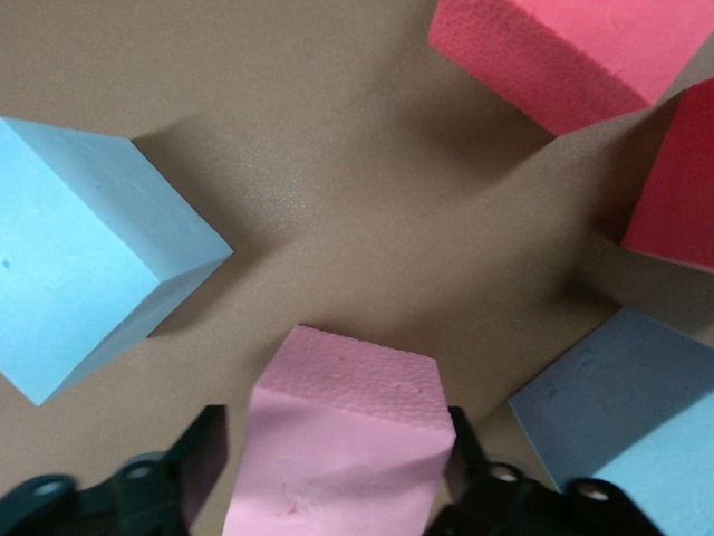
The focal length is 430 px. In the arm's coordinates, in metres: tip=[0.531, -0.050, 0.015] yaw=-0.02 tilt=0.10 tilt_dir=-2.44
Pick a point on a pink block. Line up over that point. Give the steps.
Pink block: pixel (345, 448)
Spot straight below the gripper: (333, 436)
Gap right in the image ≈ 0.010 m
Gap up in the image ≈ 0.017 m (as if seen from straight overhead; perspective puts the point's pixel below the landing spot)
Image right, in the arm's axes = (cos(yaw), sin(yaw)) = (cos(-0.02), sin(-0.02)) = (1.000, -0.020)
Image up, in the arm's axes = (-sin(yaw), cos(yaw)) = (0.020, 1.000)
Move = gap right × image right + gap up × image up = 0.010 × (1.000, -0.020) + 0.017 × (0.020, 1.000) = (0.010, 0.017) m
New position = tip + move = (0.531, -0.050) + (0.010, 0.017) = (0.541, -0.033) m
Length of the move = √(0.010² + 0.017²) = 0.01972 m
Lined up already (within 0.02 m)? 0.01972 < 0.02, so yes
